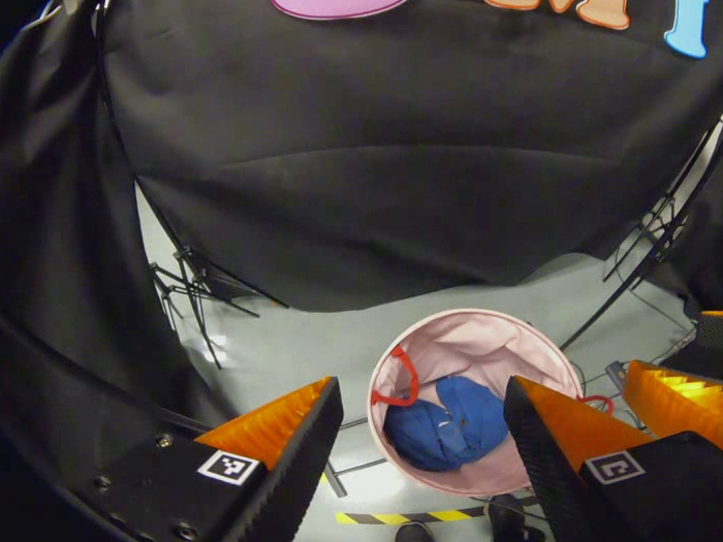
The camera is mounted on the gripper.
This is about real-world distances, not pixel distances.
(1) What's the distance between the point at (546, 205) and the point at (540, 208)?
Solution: 1.7 centimetres
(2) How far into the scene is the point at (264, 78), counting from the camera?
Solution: 44.8 centimetres
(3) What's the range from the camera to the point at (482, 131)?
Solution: 53.9 centimetres
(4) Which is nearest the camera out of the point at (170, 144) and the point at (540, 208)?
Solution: The point at (170, 144)
